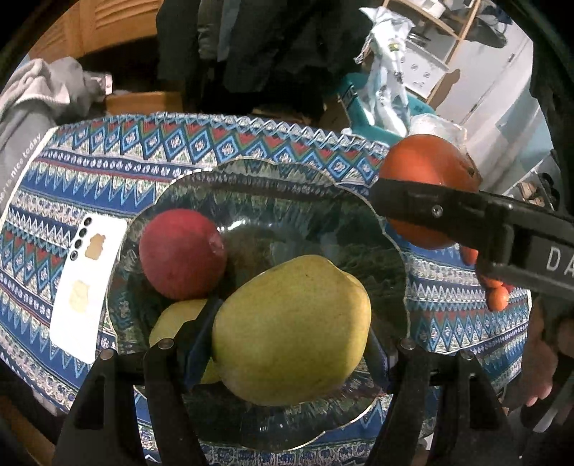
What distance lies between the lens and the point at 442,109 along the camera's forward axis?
3.837ft

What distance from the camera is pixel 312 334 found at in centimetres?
6.7

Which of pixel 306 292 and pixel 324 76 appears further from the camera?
pixel 324 76

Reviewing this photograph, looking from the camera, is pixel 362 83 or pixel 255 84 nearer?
pixel 255 84

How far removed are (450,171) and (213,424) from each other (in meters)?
0.230

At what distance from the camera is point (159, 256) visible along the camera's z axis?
135 mm

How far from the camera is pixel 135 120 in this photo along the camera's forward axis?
222 millimetres

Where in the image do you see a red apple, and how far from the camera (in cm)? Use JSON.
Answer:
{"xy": [180, 253], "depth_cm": 14.1}

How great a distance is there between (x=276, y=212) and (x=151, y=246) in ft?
0.392

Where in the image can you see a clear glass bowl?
(271, 167)

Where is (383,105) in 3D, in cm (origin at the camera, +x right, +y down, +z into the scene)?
(22.9, -31.9, 40.7)

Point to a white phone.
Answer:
[85,287]

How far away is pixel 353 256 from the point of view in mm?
196

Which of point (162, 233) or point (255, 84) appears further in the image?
point (255, 84)

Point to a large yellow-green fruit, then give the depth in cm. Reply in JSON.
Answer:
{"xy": [291, 323], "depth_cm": 6.8}

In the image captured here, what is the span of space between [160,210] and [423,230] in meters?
0.198

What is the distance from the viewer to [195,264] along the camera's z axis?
0.145 meters

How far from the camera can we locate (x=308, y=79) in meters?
0.434

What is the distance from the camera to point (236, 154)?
24.8 centimetres

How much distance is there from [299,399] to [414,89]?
836 mm

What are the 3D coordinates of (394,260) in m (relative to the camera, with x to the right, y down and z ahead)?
(0.090, 0.016, 0.168)
